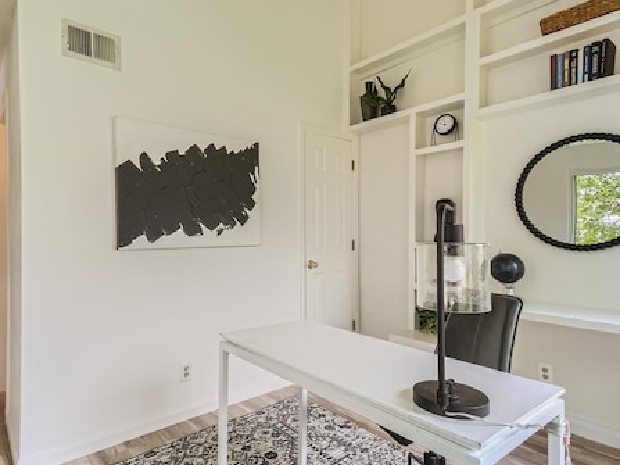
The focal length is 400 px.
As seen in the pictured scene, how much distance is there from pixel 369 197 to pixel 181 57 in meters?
1.99

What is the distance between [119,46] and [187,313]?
1698 millimetres

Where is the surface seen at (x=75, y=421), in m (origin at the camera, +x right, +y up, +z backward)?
(-1.31, -1.05, -2.07)

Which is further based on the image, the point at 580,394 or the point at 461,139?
the point at 461,139

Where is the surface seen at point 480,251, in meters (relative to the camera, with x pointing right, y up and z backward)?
(0.48, -0.06, -1.18)

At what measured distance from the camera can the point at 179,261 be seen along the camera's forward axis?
252cm

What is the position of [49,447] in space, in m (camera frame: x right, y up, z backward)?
(-1.39, -1.14, -1.96)

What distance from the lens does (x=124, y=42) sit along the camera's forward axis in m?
2.29

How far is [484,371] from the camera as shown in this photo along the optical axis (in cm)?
139

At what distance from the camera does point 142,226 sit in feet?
7.58

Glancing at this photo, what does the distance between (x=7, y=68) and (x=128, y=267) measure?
1.43 meters

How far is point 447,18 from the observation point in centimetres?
321

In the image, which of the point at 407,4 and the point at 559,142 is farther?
the point at 407,4

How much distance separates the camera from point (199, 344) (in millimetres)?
2623

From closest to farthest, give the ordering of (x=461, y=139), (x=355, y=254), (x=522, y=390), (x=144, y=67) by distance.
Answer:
(x=522, y=390)
(x=144, y=67)
(x=461, y=139)
(x=355, y=254)

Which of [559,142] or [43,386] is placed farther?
[559,142]

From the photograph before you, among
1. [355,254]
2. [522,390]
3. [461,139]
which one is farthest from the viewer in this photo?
[355,254]

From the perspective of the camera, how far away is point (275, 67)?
3.10m

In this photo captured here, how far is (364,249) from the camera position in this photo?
12.3 ft

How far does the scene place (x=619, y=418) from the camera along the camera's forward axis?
245cm

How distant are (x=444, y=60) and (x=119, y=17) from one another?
2.36 metres

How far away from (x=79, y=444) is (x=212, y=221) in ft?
4.99

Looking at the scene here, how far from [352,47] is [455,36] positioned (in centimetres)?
94
